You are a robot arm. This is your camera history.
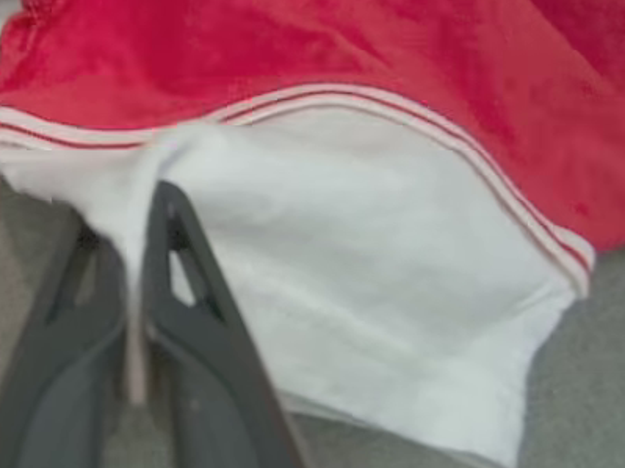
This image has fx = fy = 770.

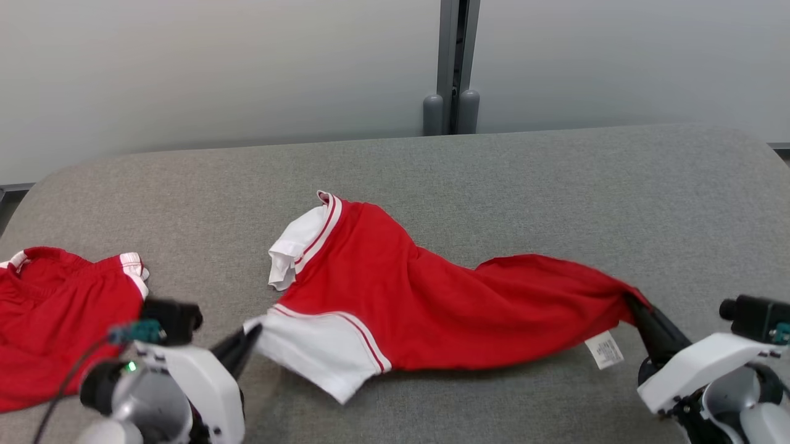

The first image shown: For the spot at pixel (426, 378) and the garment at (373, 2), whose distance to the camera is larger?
the garment at (373, 2)
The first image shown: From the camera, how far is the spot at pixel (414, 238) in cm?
about 16.4 centimeters
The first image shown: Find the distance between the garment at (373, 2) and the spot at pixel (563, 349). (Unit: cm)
about 11.9 centimeters
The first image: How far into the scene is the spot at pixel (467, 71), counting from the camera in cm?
about 22.3 centimeters
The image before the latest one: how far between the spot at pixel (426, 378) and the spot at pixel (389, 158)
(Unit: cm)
about 4.6 centimeters
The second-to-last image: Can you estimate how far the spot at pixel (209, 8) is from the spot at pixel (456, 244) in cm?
about 8.6 centimeters
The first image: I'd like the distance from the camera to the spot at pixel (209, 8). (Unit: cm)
about 19.6 centimeters
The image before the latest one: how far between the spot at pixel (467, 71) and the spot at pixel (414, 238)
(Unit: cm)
about 7.8 centimeters
